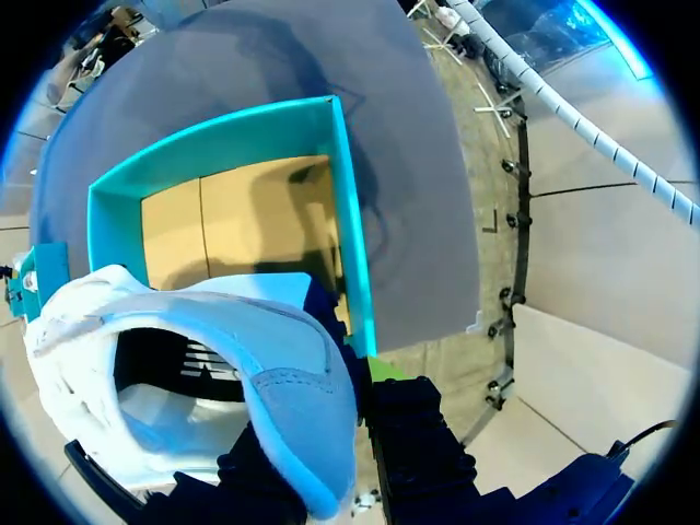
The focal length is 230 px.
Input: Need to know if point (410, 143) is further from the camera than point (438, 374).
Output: No.
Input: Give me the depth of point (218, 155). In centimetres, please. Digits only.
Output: 24.8
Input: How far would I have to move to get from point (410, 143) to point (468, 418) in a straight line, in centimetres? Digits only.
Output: 195.3
